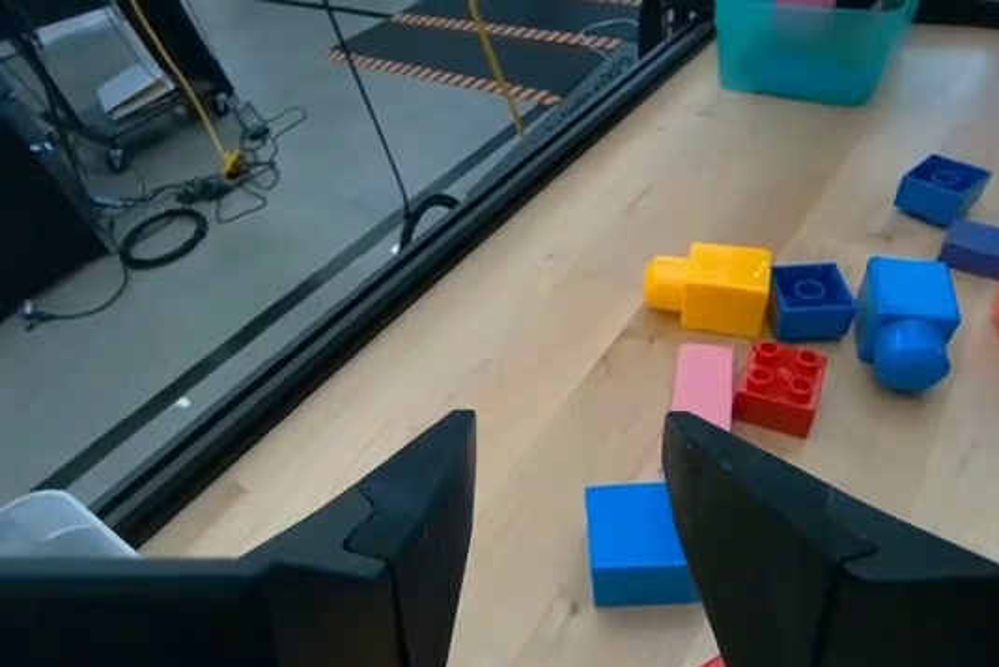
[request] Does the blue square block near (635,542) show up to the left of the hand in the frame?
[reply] Nope
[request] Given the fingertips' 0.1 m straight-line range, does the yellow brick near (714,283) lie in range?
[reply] Nope
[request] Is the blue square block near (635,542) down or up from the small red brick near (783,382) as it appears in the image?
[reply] down
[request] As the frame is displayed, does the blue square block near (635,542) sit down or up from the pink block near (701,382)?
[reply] down
